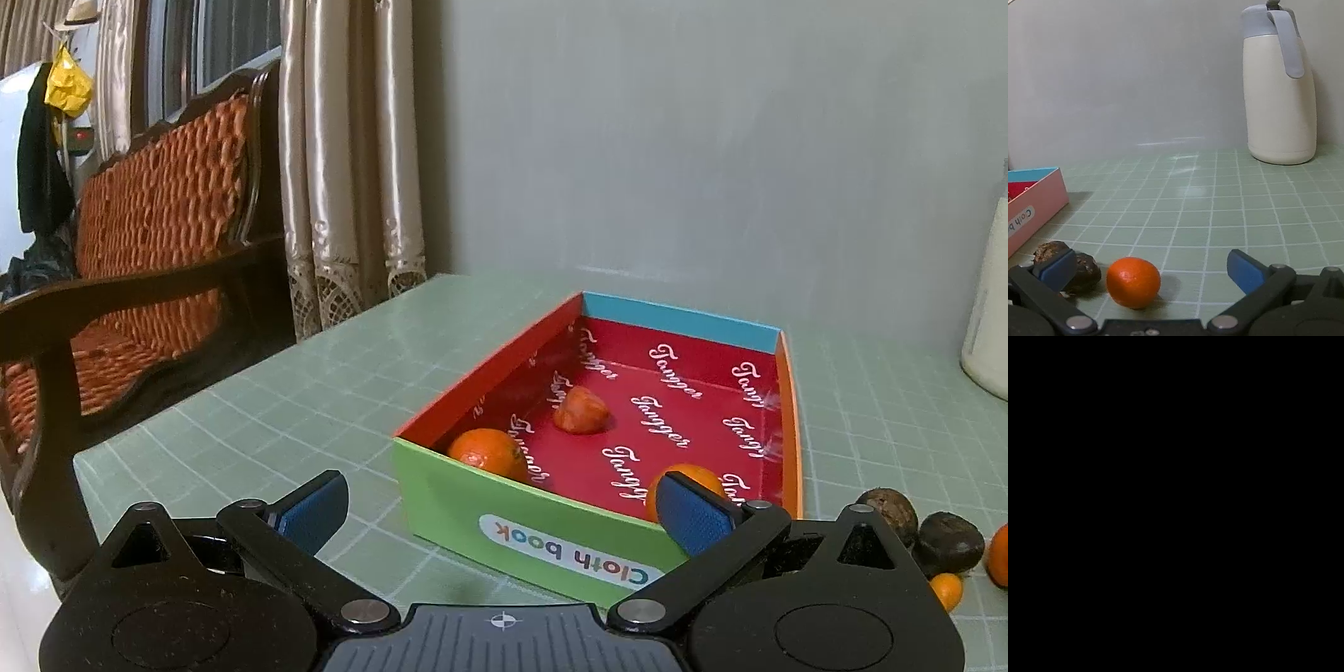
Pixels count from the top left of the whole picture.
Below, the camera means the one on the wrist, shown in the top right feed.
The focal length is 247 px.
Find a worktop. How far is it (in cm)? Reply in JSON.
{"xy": [1258, 207], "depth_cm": 26.2}
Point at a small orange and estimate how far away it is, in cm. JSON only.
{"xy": [1133, 282], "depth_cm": 15.4}
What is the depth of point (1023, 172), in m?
0.373
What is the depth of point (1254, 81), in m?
0.325
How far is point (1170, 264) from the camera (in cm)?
20.7
